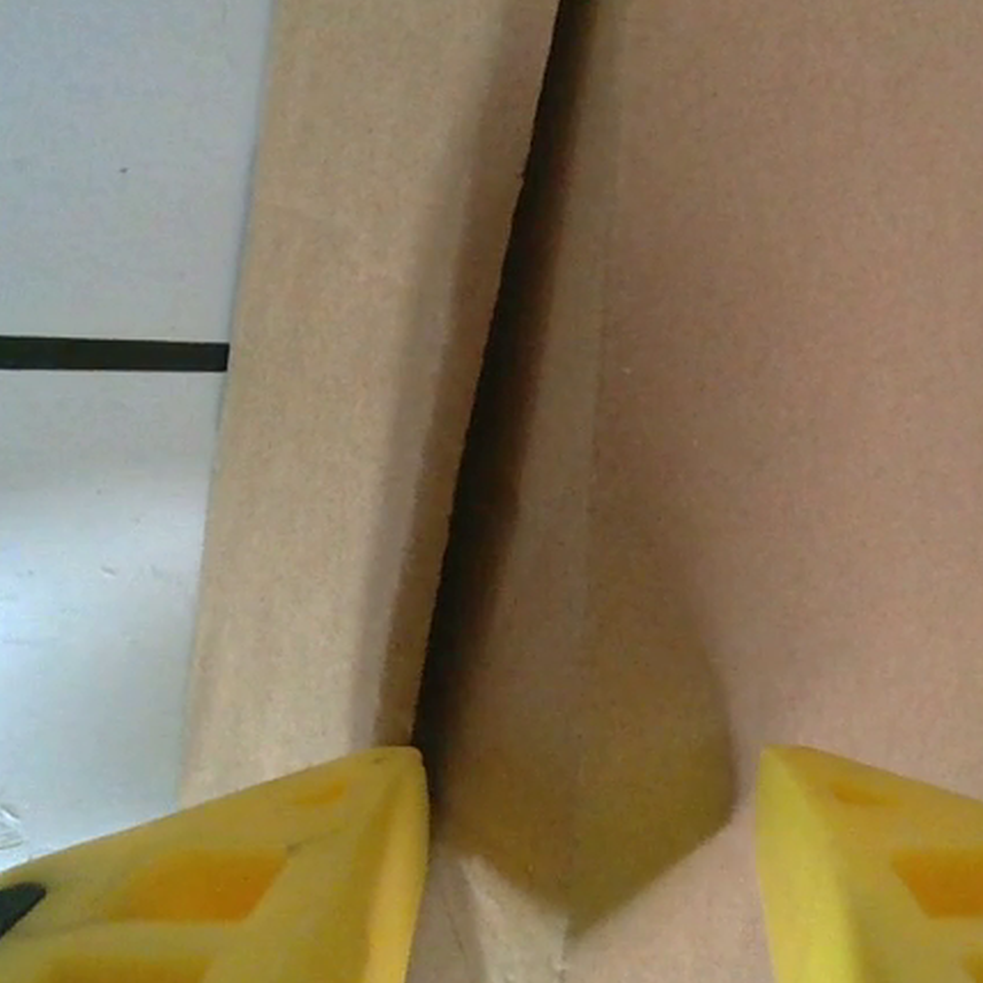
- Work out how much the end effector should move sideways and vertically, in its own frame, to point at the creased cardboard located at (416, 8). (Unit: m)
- 0.016 metres to the left / 0.072 metres up
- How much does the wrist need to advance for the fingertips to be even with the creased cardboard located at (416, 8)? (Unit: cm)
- Roughly 3.0 centimetres
